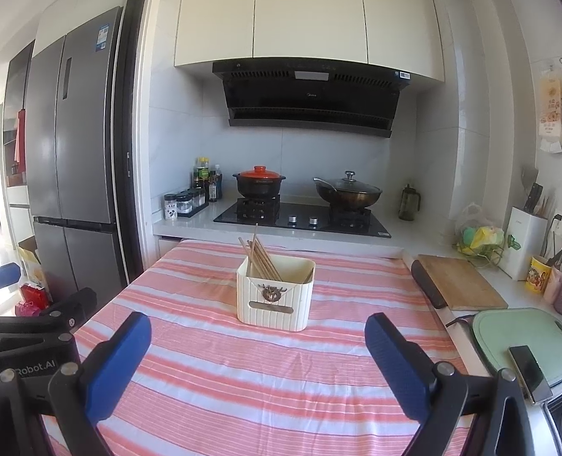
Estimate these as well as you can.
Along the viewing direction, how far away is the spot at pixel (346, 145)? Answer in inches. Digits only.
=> 54.2
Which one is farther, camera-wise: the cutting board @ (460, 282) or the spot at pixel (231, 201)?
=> spot at pixel (231, 201)
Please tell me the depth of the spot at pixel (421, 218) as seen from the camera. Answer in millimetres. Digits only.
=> 1208
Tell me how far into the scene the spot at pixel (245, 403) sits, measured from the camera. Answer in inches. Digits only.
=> 13.8
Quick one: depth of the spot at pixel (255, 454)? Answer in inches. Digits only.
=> 10.2
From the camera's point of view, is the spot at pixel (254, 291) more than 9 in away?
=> yes
